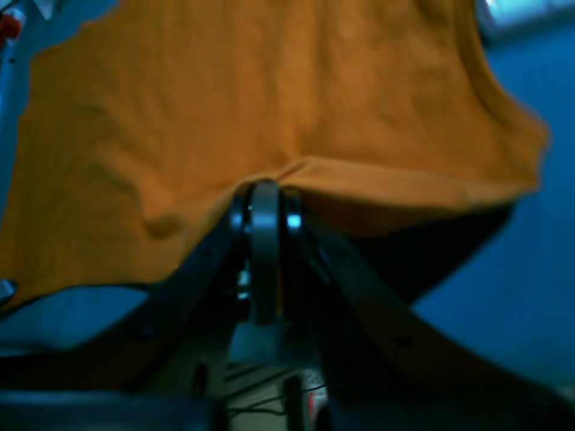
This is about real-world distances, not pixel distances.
Between the point at (91, 81) and the point at (508, 99), the distance is 427 mm.
Relative to the camera, the point at (157, 53) sits at a depth of 330 mm.
The point at (387, 17) has a depth from the camera of 208 mm.
